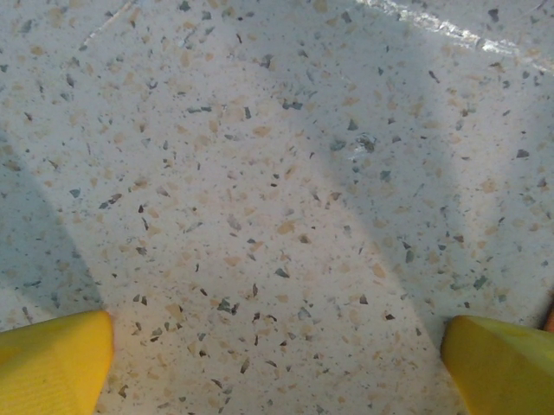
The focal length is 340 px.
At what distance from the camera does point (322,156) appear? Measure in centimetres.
Approx. 9 cm
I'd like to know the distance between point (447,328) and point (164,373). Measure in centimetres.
Approx. 8 cm
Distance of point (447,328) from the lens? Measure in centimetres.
Approx. 9 cm
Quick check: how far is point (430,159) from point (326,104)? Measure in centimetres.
Approx. 3 cm
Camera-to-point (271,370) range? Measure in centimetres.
Approx. 9 cm
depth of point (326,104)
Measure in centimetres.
Approx. 9 cm
